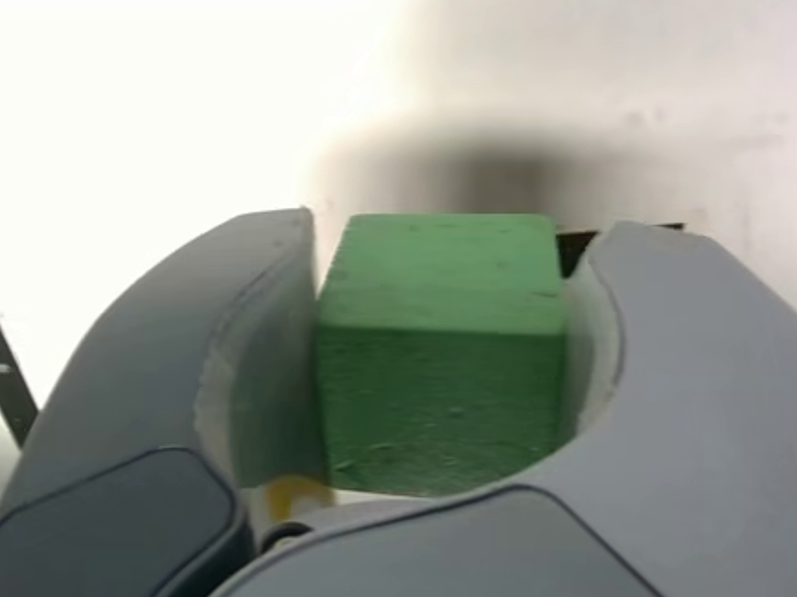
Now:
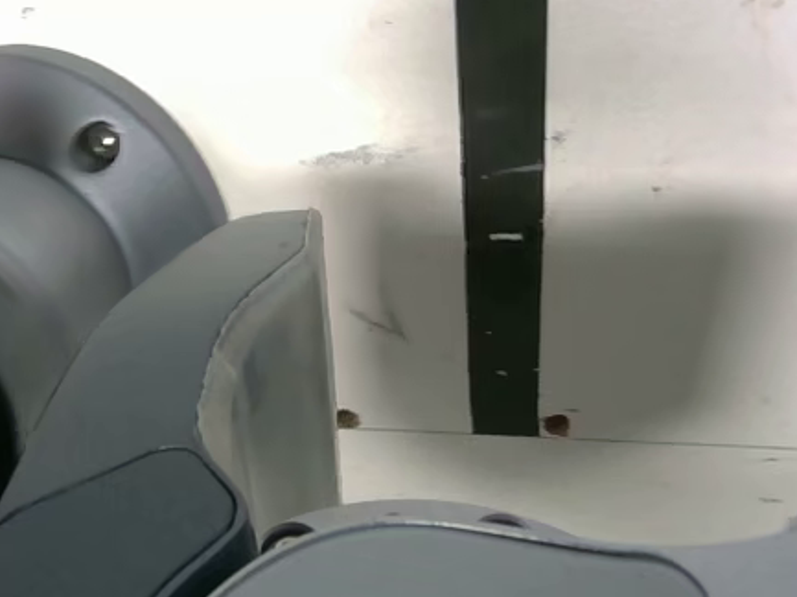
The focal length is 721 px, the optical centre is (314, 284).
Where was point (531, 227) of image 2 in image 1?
[9, 360]
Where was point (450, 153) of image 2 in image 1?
out of view
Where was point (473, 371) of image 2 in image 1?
[19, 443]
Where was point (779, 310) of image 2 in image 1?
hidden
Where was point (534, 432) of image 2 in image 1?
hidden
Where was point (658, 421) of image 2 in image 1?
hidden
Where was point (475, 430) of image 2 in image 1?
hidden
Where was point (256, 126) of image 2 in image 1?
out of view
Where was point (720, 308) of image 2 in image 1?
hidden
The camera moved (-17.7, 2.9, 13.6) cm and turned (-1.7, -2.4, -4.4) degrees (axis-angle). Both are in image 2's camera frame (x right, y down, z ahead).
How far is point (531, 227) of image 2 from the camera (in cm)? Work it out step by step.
In image 1: (9, 360)
Lens distortion: small
Corrected for the turn = (9, 360) rotated by (1.7, 2.4, 4.4) degrees = (41, 315)
Parallax in x = 41 - 531 = -490 px
Pixels from centre = 41 - 314 = -273 px
Depth = (focal length * move right - pixels from centre * move ahead) / parallax = (721 * (-17.7) - (-273) * 13.6) / (-490) = (-12761.7 - (-3712.8)) / (-490) = -9048.9 / (-490) = 18.5 cm
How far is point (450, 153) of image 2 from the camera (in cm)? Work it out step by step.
In image 1: out of view, so can't triangulate
Depth by eye ≈ 17.8 cm
